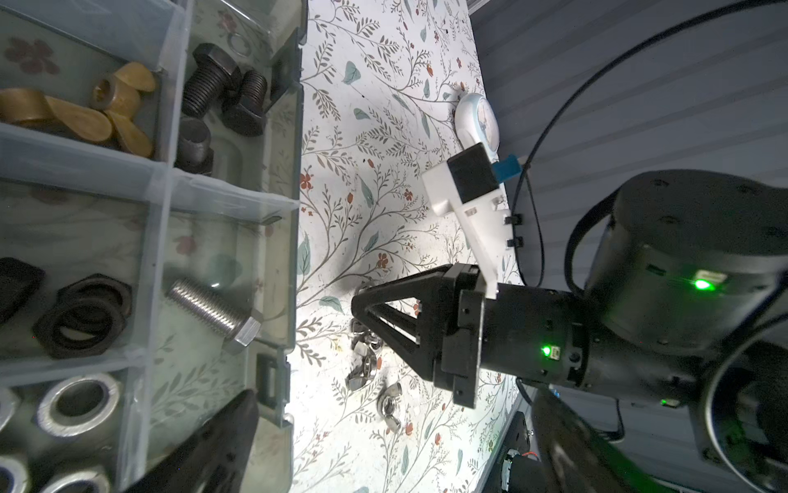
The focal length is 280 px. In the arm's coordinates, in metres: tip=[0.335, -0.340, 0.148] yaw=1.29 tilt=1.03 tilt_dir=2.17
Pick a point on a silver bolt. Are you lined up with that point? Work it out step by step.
Silver bolt: pixel (236, 325)
Where the gripper would land, going straight down: (267, 375)
Error right in the picture: about -0.014 m
Error up in the picture: about 0.025 m
Picture right, in the arm's axes = (cos(yaw), sin(yaw)) = (cos(1.29), sin(1.29)) = (0.277, 0.961)
Picture up, in the arm's axes = (-sin(yaw), cos(yaw)) = (-0.961, 0.277)
Move = error right * picture right + error up * picture up = -0.014 * (0.277, 0.961) + 0.025 * (-0.961, 0.277) = (-0.028, -0.007) m
Goal = tip + move = (0.335, -0.340) + (-0.028, -0.007) = (0.307, -0.347) m
Distance to move = sqrt((-0.028)^2 + (-0.007)^2) = 0.029 m
Lined up (within 0.02 m)? 0.029 >= 0.02, so no
